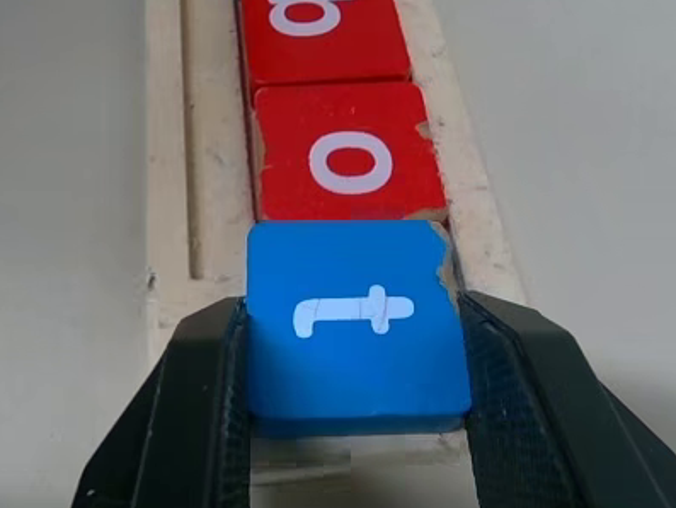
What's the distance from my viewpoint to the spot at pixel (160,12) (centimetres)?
13.2 cm

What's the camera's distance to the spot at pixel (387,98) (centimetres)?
11.6 cm

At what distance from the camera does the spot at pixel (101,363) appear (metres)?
0.102 m

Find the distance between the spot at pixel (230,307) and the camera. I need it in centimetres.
8.9 cm

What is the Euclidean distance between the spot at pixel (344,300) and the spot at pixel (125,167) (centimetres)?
5.2 cm

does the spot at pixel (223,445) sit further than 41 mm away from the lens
yes

